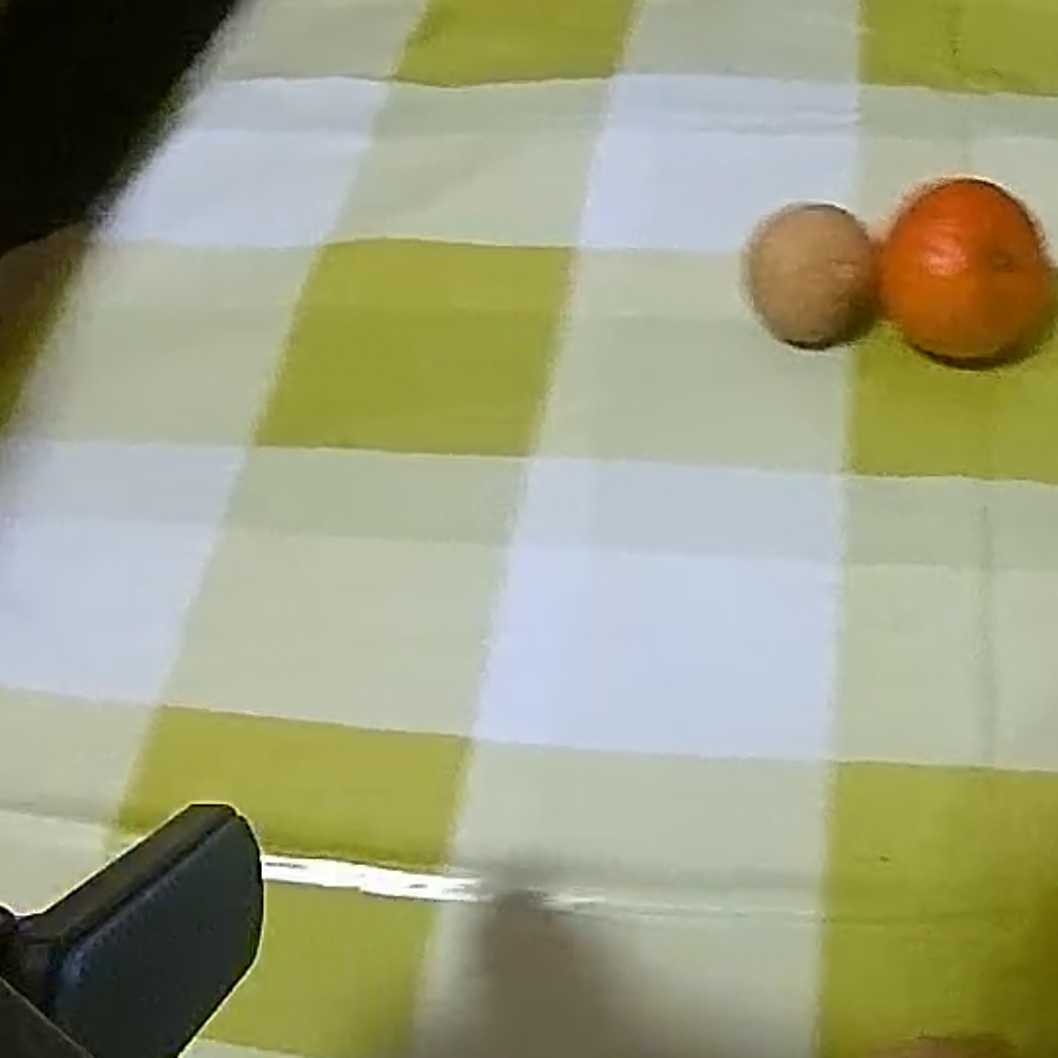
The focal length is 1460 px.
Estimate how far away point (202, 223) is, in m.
0.314
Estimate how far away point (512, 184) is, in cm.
31.6
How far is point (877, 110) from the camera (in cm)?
32.4
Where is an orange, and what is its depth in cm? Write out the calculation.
Location: (965, 272)
Edge pixels: (967, 178), (967, 362)
Span in pixels = 362 - 178 = 184 px
Actual span ≈ 3.4 cm
Distance from the camera = focal length * actual span / span in pixels = 1460 * 3.4 / 184 = 27.0 cm
